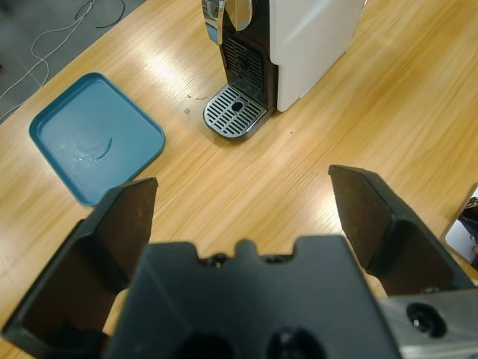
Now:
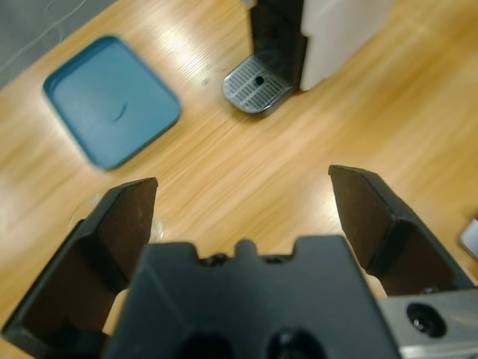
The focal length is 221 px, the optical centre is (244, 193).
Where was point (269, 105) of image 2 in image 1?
[249, 128]
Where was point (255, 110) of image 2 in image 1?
[236, 134]
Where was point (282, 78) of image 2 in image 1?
[259, 102]
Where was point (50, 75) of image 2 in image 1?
[37, 115]
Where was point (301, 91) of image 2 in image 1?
[278, 113]
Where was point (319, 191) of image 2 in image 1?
[303, 206]
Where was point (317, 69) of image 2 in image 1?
[290, 91]
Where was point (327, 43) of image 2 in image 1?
[296, 68]
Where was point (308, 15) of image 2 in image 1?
[273, 47]
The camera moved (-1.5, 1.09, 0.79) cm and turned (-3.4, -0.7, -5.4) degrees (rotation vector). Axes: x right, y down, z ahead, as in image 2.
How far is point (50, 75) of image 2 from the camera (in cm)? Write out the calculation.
In image 1: (37, 115)
Lens distortion: small
Without the rotation = (37, 115) rotated by (3.4, 0.7, 5.4) degrees = (46, 81)
Parallax in y = 81 - 75 = 6 px, too small to triangulate
Depth by eye ≈ 38.3 cm
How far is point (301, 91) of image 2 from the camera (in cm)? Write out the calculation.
In image 1: (278, 113)
Lens distortion: small
Without the rotation = (278, 113) rotated by (3.4, 0.7, 5.4) degrees = (290, 101)
Parallax in x = 290 - 301 = -11 px
Pixels from centre = 290 - 244 = 46 px
Depth = (focal length * move right - pixels from centre * move ahead) / parallax = (221 * (-1.5) - 46 * 0.79) / (-11) = (-331.5 - 36.34) / (-11) = -367.84 / (-11) = 33.4 cm
